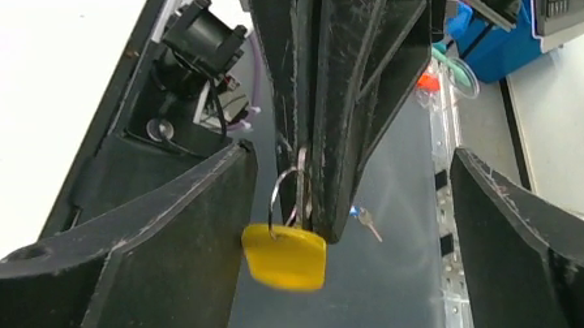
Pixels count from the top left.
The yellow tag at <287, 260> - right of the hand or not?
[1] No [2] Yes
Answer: [1]
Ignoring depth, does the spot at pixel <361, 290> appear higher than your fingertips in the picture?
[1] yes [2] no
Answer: [2]
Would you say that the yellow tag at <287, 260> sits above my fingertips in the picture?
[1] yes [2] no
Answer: [2]
